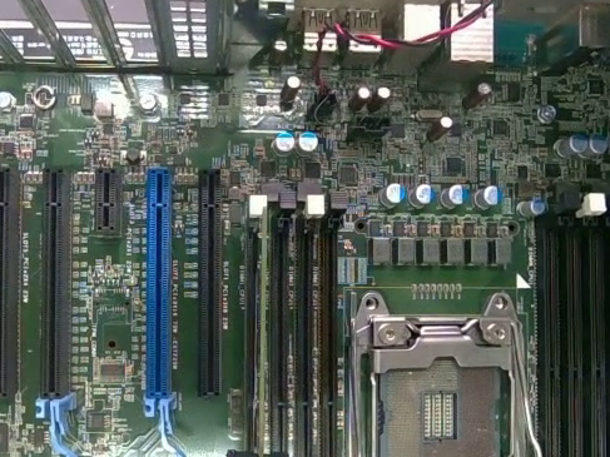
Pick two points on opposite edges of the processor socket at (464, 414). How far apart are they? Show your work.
Physical size ≈ 7.7 cm
Edges: (347, 413), (531, 415)
Size in pixels = sqrt((531 - 347)^2 + (415 - 413)^2) = 184 px
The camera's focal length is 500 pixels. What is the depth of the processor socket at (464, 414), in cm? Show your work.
Depth = focal length * physical size / size in pixels = 500 * 7.7 / 184 = 20.9 cm
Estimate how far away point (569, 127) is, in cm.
21.3
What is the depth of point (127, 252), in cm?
20.1
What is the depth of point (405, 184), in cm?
20.8
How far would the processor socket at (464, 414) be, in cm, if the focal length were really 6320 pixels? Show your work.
Depth = focal length * physical size / size in pixels = 6320 * 7.7 / 184 = 264.5 cm
